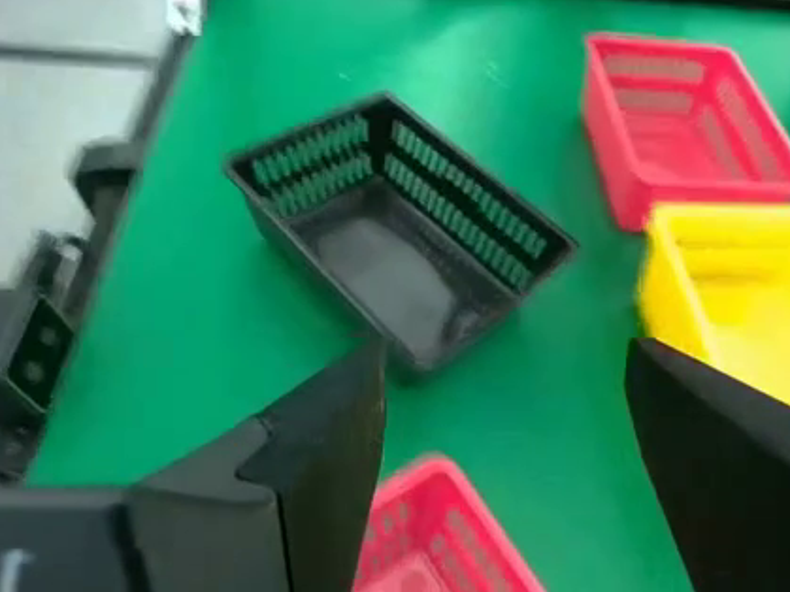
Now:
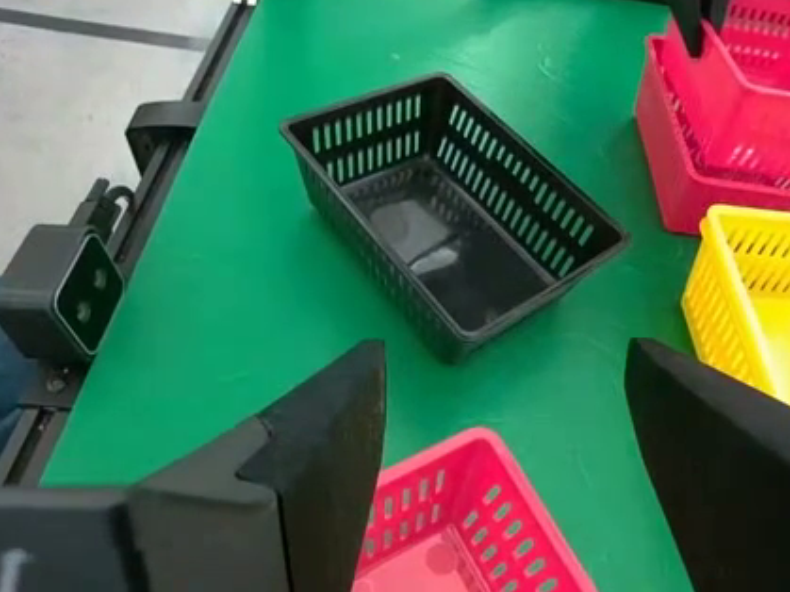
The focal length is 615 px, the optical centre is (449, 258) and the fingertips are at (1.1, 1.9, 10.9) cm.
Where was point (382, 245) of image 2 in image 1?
[331, 277]
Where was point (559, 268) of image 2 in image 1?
[516, 282]
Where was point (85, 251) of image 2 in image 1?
[33, 314]
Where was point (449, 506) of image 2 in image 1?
[416, 535]
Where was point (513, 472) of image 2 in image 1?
[472, 500]
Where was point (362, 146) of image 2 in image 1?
[309, 173]
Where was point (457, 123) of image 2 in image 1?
[404, 144]
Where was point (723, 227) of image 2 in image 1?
[669, 227]
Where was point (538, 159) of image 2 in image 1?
[485, 175]
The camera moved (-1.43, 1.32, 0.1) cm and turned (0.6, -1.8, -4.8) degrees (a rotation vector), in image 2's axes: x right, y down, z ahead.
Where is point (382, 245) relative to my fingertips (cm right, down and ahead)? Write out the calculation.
In image 1: (331, 277)
Lens distortion: small
Corrected for the turn = (331, 277) rotated by (-0.6, 1.8, 4.8) degrees = (349, 274)
Disparity in x = 349 − 382 = -33 px
Pixels from centre = 349 − 449 = -100 px
Depth = (focal length × move right − pixels from centre × move ahead) ÷ disparity = (615 × (-1.43) − (-100) × 0.1) ÷ (-33) = (-879.45 − (-10)) ÷ (-33) = -869.45 ÷ (-33) = 26.3 cm
Right of the camera = (x − centre x) × depth ÷ focal length = (382 − 449) × 26.3 ÷ 615 = -2.9 cm
Down from the camera = (y − centre y) × depth ÷ focal length = (245 − 258) × 26.3 ÷ 615 = -0.6 cm
Offset = (right, down, depth) − fingertips = (-2.9, -0.6, 26.3) − (1.1, 1.9, 10.9) = (-4.0, -2.5, 15.4) cm
Would closing now pinch that exact spot? no
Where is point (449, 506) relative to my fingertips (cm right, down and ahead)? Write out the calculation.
In image 1: (416, 535)
Lens distortion: small
Corrected for the turn = (416, 535) rotated by (-0.6, 1.8, 4.8) degrees = (412, 539)
Disparity in x = 412 − 449 = -37 px
Pixels from centre = 412 − 449 = -37 px
Depth = (focal length × move right − pixels from centre × move ahead) ÷ disparity = (615 × (-1.43) − (-37) × 0.1) ÷ (-37) = (-879.45 − (-3.7)) ÷ (-37) = -875.75 ÷ (-37) = 23.7 cm
Right of the camera = (x − centre x) × depth ÷ focal length = (449 − 449) × 23.7 ÷ 615 = 0.0 cm
Down from the camera = (y − centre y) × depth ÷ focal length = (506 − 258) × 23.7 ÷ 615 = 9.6 cm
Offset = (right, down, depth) − fingertips = (0.0, 9.6, 23.7) − (1.1, 1.9, 10.9) = (-1.1, 7.7, 12.8) cm
Would closing now pinch that exact spot? no
